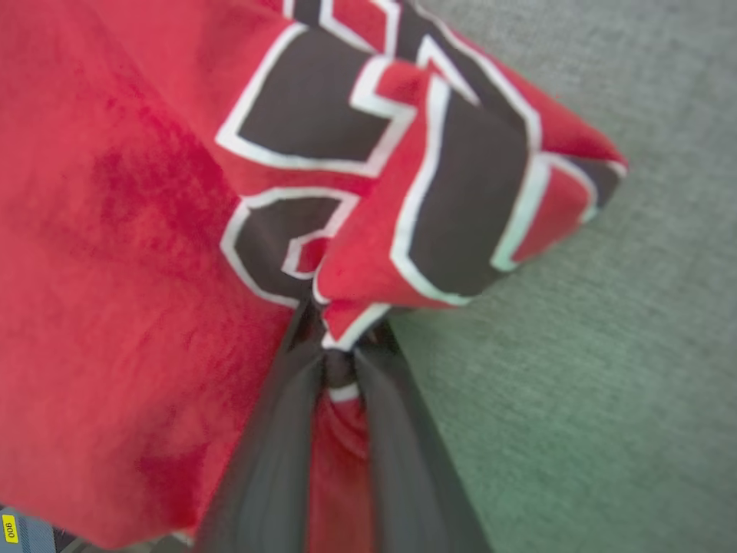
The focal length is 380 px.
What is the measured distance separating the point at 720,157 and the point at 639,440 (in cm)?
6.1

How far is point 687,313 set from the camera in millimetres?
81

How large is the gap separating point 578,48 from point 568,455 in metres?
0.088

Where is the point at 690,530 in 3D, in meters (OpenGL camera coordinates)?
(0.075, -0.059, -0.089)

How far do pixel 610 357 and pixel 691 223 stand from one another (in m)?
0.031

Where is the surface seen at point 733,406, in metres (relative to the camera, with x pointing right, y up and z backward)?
(0.078, -0.028, -0.083)

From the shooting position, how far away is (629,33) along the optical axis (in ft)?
0.249

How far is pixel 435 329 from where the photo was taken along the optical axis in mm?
89

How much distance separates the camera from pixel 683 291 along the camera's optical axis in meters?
0.081

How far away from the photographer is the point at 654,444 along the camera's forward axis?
0.087 meters

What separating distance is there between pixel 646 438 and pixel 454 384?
1.68 inches

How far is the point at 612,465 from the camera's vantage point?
0.089m

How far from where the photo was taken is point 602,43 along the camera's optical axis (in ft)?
0.251

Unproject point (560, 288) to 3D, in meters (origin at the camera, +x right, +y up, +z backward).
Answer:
(0.041, -0.003, -0.084)

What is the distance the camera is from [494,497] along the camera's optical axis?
95 mm

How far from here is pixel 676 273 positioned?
80 mm

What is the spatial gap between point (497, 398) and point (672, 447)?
0.039 metres

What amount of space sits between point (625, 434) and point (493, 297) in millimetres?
43
